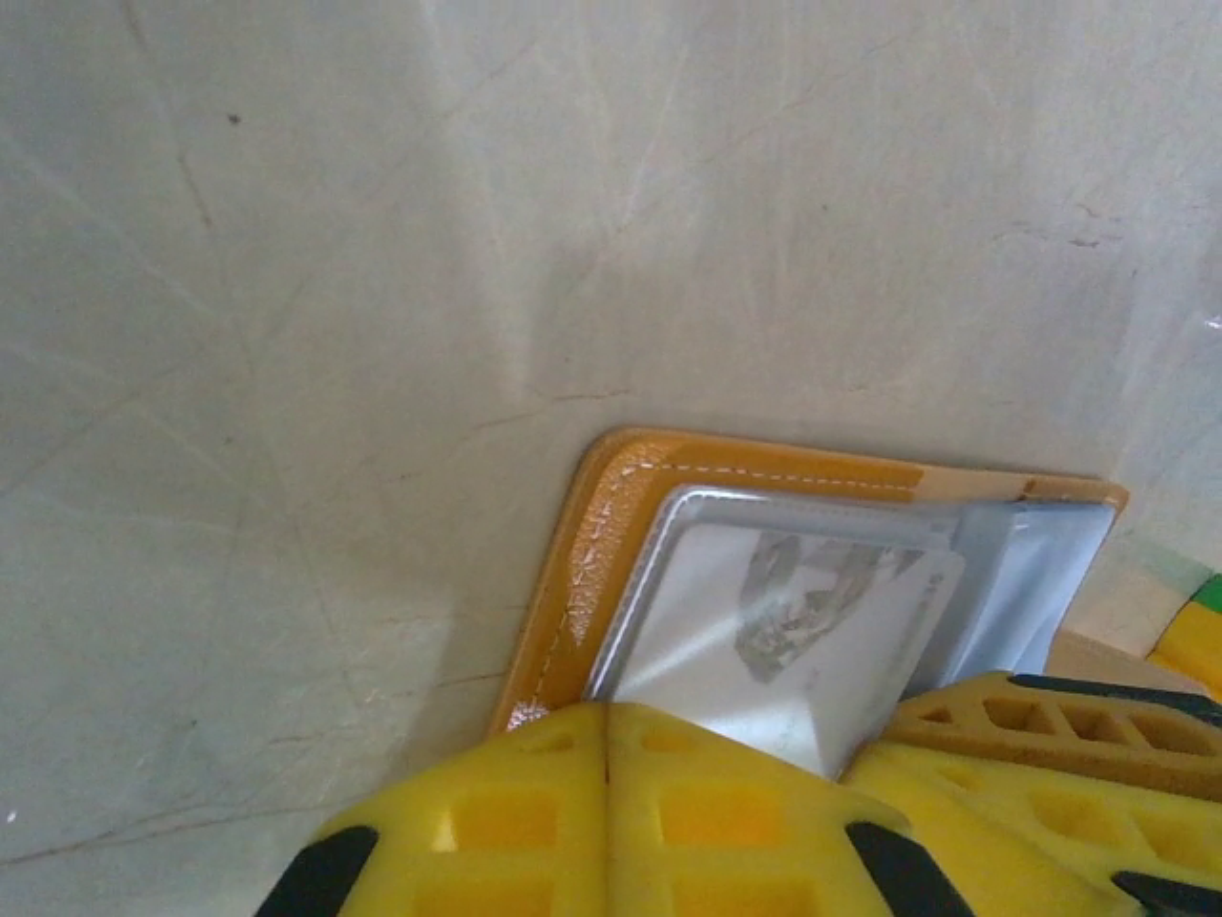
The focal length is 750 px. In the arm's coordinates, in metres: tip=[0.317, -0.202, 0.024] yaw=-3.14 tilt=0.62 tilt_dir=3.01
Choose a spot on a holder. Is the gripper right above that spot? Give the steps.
Holder: at (594, 554)
Spot straight below the gripper: (578, 712)
Gap right in the picture ≈ 0.001 m
Gap up in the picture ≈ 0.027 m
Picture right, in the arm's axes = (cos(yaw), sin(yaw)) = (cos(-3.14), sin(-3.14)) = (-1.000, -0.002)
Picture up, in the arm's axes = (-sin(yaw), cos(yaw)) = (0.002, -1.000)
Move = gap right × picture right + gap up × picture up = 0.001 × (-1.000, -0.002) + 0.027 × (0.002, -1.000) = (-0.001, -0.027) m
New position = tip + move = (0.317, -0.202) + (-0.001, -0.027) = (0.316, -0.229) m
Distance to move = √((-0.001)² + (-0.027)²) = 0.027 m
Lined up (within 0.02 m)? 0.027 ≥ 0.02, so no
